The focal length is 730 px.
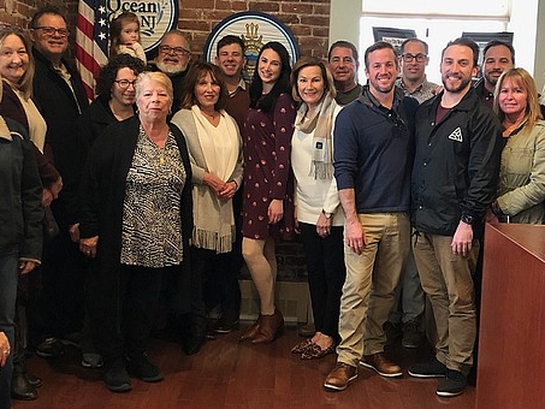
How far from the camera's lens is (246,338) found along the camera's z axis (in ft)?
13.4

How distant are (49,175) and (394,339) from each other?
7.15 ft

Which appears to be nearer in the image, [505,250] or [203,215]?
[505,250]

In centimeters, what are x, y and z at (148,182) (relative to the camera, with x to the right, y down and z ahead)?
(-56, -10, 331)

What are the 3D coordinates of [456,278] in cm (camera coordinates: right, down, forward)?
(85, 34, 334)

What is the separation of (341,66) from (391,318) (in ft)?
4.93

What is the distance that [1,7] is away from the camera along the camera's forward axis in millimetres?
3813

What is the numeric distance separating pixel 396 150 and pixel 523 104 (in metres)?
0.61

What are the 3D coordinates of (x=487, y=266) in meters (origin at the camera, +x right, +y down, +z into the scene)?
(0.66, 0.19, 2.20)

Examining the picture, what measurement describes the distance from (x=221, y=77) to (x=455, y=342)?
1948 millimetres

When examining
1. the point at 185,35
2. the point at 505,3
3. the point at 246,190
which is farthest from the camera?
the point at 505,3

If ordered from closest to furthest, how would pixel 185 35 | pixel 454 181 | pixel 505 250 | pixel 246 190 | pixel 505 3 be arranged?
pixel 505 250 → pixel 454 181 → pixel 246 190 → pixel 185 35 → pixel 505 3

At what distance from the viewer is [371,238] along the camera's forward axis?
134 inches

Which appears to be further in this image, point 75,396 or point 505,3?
point 505,3

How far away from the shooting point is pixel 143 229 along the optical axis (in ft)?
10.9

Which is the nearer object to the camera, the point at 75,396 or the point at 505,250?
the point at 505,250

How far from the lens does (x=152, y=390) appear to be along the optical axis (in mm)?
3418

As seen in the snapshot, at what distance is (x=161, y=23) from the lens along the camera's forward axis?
15.3 ft

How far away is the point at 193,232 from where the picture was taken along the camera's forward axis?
3725mm

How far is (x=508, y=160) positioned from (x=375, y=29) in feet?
9.22

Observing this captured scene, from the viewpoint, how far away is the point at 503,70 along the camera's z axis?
380 cm

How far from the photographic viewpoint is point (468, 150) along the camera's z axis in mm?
3220

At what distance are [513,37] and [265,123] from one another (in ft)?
8.86
